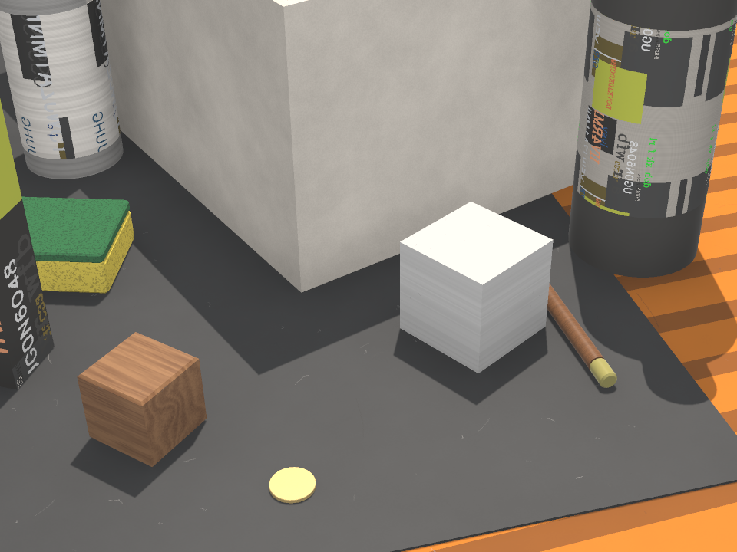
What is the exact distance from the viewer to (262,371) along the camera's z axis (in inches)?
23.46

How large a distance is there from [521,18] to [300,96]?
14.7cm

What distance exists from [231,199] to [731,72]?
1.396ft

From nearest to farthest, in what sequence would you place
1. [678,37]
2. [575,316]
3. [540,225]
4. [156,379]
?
[156,379]
[678,37]
[575,316]
[540,225]

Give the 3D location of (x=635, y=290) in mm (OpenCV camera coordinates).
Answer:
(151, 8, 652)

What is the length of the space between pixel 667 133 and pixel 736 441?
16.7 centimetres

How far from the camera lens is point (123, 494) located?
525 mm

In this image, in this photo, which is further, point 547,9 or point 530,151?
point 530,151

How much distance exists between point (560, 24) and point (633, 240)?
135 mm

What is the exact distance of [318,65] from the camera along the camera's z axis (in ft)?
1.920

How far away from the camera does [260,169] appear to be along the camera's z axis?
25.31 inches

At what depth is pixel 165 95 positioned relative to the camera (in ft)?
2.383

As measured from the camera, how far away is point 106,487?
0.528 metres

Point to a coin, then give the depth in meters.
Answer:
(292,484), 0.525 meters

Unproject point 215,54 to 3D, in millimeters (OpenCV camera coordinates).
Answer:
(-85, -124, 642)

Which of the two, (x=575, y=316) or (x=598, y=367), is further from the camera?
(x=575, y=316)

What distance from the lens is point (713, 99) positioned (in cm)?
60.7

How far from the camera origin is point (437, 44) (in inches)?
24.59
